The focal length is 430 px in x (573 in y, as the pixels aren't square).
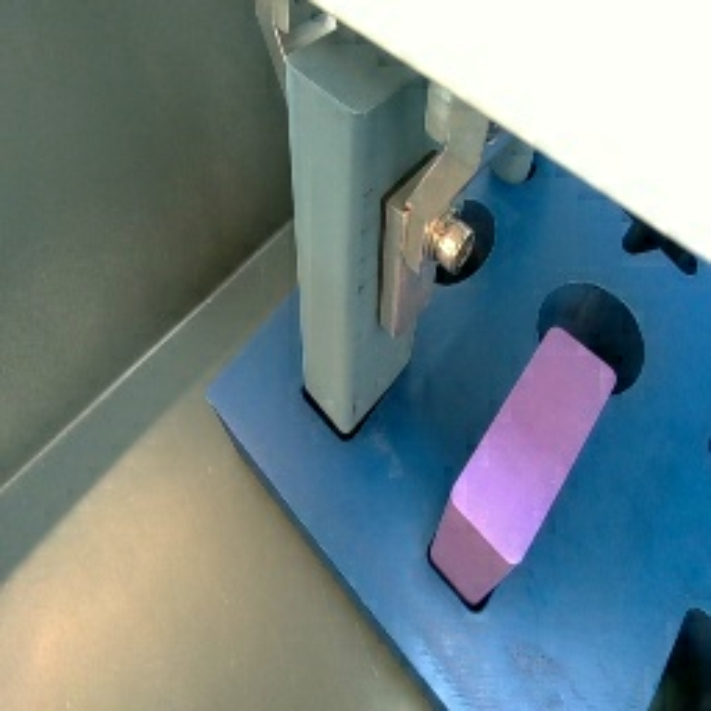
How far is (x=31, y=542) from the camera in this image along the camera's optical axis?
21.3cm

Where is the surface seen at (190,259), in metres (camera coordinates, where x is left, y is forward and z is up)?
(0.091, 0.250, 0.042)

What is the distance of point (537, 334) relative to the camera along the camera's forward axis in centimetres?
18.4

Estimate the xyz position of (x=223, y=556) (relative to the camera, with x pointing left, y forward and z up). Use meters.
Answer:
(0.058, 0.204, -0.071)

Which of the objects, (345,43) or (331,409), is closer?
(345,43)

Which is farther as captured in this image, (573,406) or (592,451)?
(592,451)

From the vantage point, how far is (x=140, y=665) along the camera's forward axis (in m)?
0.19

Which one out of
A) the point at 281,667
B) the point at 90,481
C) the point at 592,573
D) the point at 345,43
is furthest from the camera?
the point at 90,481

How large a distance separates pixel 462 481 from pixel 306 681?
11.5 cm

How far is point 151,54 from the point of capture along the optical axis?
205 millimetres

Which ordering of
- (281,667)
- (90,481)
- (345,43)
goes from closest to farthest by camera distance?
(345,43) → (281,667) → (90,481)

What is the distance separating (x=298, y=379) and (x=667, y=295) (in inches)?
6.35

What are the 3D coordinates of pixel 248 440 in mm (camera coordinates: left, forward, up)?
(39, 173, -25)

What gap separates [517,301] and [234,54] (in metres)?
0.17

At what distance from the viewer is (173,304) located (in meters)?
0.25

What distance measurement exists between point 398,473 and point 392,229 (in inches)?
3.04

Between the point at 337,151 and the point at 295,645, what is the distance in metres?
0.16

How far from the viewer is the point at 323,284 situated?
0.13m

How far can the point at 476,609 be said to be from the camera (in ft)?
0.46

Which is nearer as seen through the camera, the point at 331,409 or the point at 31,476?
the point at 331,409

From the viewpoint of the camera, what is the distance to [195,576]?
202mm

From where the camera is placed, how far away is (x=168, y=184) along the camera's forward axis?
0.752 ft

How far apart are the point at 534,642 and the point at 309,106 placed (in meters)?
0.14
